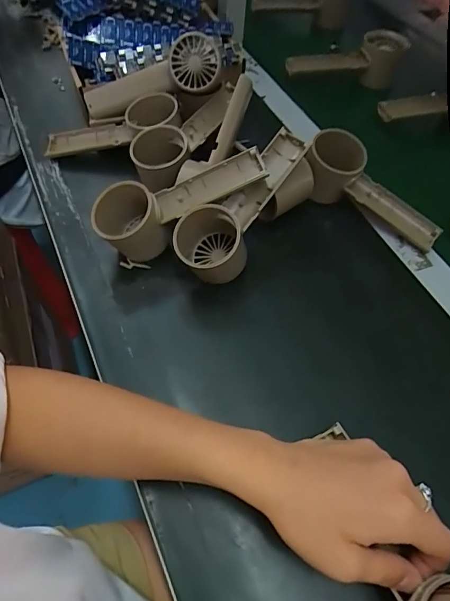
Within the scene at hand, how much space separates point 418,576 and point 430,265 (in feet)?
0.917

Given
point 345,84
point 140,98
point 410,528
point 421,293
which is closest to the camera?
point 410,528

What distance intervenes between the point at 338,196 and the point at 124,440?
1.044 feet

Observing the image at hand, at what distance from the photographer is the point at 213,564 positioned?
0.279m

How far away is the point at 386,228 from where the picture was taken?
43.5cm

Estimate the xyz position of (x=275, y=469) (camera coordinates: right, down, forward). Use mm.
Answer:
(31, 102, 254)

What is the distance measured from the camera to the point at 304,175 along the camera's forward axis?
416mm

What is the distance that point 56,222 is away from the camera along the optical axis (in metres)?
0.432

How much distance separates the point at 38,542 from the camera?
25.1cm

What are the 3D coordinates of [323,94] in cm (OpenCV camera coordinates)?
(15.0, -31.3, 63.9)

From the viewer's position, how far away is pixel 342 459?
255mm

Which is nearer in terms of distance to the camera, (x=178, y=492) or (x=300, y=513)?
(x=300, y=513)

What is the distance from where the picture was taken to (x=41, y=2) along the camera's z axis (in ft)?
2.282

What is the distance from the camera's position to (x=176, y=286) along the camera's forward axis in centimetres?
39.2

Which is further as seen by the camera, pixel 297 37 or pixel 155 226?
pixel 297 37

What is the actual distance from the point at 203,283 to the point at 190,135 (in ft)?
0.588

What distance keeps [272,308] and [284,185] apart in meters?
0.121

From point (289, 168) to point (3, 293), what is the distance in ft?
1.637

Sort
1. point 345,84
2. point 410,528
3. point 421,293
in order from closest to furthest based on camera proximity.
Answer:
point 410,528, point 421,293, point 345,84

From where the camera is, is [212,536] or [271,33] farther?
[271,33]

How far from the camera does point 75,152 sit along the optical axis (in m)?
0.483

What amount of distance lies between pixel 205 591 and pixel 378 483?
13.6cm

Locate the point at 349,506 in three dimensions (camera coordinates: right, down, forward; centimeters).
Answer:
(6.8, 11.3, 23.0)
